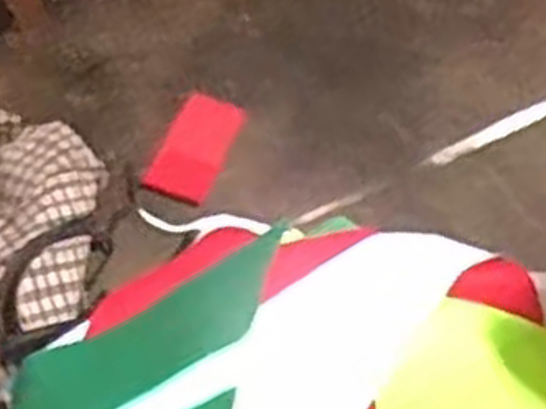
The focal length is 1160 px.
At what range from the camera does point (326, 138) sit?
1.233m

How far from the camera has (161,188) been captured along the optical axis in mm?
1157

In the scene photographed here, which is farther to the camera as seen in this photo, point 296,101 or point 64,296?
point 296,101

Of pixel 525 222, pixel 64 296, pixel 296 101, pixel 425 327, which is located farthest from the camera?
pixel 296 101

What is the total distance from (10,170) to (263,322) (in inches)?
20.70

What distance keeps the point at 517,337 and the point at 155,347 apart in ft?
0.682

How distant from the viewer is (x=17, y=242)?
40.40 inches

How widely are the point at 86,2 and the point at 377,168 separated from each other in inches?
14.96

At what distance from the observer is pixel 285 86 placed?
127.7cm

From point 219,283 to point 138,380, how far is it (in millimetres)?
75

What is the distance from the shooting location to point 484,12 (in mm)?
1307

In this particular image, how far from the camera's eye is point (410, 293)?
66.4 cm

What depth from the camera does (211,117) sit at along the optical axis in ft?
4.045

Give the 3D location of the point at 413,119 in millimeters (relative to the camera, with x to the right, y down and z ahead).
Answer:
(149, -91, 1239)

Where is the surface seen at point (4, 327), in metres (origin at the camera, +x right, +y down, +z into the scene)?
(-0.225, 0.103, 0.956)

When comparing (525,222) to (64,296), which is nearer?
(64,296)

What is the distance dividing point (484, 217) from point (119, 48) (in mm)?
440

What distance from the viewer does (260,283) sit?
2.257ft

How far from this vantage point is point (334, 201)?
1.184 metres

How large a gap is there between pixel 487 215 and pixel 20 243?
45.2cm

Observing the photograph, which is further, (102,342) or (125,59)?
(125,59)

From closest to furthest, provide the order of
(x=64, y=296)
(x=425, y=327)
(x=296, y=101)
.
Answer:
(x=425, y=327) → (x=64, y=296) → (x=296, y=101)

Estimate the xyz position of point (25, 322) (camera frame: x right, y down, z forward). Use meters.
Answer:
(-0.209, 0.100, 0.964)
